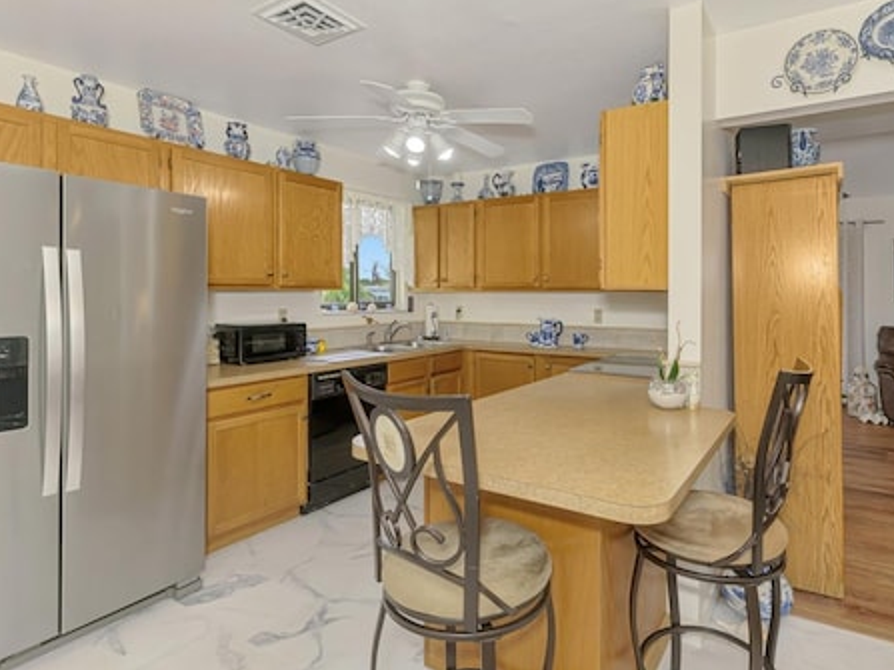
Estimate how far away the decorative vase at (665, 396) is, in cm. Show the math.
Opposite edges: (647, 395), (688, 395)
Real span ≈ 15.7 cm
Span in the image = 688 - 647 = 41 px
Focal length ≈ 530 px
Depth = focal length × real span / span in the image = 530 × 15.7 / 41 = 203.0 cm
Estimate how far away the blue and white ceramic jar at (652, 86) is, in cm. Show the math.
Opposite edges: (649, 64), (649, 102)
Real span ≈ 17.1 cm
Span in the image = 102 - 64 = 38 px
Depth = focal length × real span / span in the image = 530 × 17.1 / 38 = 238.5 cm
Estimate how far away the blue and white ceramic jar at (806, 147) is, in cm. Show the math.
Opposite edges: (806, 127), (806, 166)
Real span ≈ 19.2 cm
Span in the image = 166 - 127 = 39 px
Depth = focal length × real span / span in the image = 530 × 19.2 / 39 = 260.9 cm
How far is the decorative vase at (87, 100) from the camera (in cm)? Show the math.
Opposite edges: (89, 74), (89, 124)
Real span ≈ 25.7 cm
Span in the image = 124 - 74 = 50 px
Depth = focal length × real span / span in the image = 530 × 25.7 / 50 = 272.4 cm
